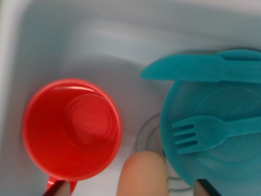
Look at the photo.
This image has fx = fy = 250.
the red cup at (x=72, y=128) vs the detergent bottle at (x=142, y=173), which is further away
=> the red cup
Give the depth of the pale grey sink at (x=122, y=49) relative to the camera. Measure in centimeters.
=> approx. 18.0 centimeters
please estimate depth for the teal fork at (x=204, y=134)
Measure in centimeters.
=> approx. 16.9 centimeters
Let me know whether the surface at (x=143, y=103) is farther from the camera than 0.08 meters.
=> yes
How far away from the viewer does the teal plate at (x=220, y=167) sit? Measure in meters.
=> approx. 0.171 meters
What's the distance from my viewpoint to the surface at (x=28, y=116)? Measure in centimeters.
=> approx. 14.6 centimeters
